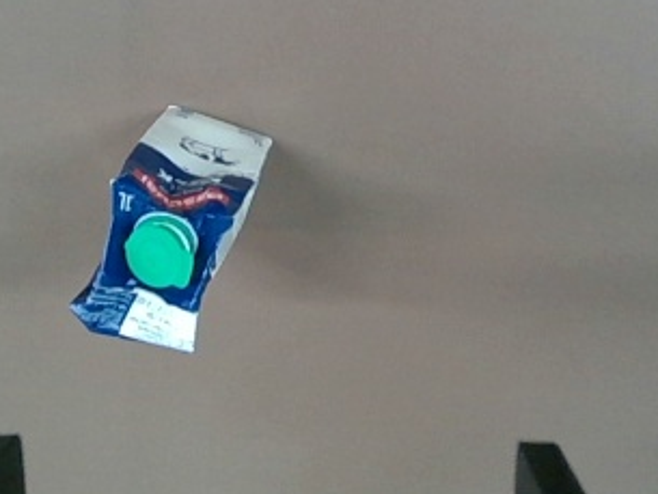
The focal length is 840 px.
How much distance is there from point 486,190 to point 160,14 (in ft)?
0.830

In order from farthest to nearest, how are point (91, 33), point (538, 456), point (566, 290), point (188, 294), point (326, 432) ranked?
point (326, 432) → point (566, 290) → point (91, 33) → point (188, 294) → point (538, 456)

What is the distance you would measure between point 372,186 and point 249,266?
105 mm

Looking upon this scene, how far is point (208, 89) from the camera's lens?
0.559 metres

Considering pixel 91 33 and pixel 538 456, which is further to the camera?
pixel 91 33

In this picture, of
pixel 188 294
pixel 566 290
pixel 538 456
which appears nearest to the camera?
pixel 538 456

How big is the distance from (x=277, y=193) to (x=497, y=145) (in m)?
0.156

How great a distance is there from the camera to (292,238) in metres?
0.595

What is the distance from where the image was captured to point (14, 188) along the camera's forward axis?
0.584 metres

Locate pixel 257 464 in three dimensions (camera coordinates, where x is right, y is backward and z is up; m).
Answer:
(-0.054, -0.658, -0.165)

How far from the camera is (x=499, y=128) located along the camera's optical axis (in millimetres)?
567

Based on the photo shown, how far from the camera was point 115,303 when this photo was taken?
40.3 centimetres

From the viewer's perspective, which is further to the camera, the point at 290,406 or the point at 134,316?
the point at 290,406

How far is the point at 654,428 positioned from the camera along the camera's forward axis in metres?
0.646

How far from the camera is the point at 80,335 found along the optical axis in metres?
0.622

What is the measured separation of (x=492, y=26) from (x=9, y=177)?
13.71 inches

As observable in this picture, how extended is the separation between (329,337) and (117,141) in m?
0.207

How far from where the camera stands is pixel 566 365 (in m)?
0.628

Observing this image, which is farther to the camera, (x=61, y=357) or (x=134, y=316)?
(x=61, y=357)

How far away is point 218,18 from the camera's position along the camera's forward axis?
543 millimetres

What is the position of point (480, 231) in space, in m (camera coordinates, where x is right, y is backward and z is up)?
(0.107, -0.593, 0.011)

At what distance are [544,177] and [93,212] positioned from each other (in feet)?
1.039

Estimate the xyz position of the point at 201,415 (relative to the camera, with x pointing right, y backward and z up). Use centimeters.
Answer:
(-9.6, -64.4, -12.5)
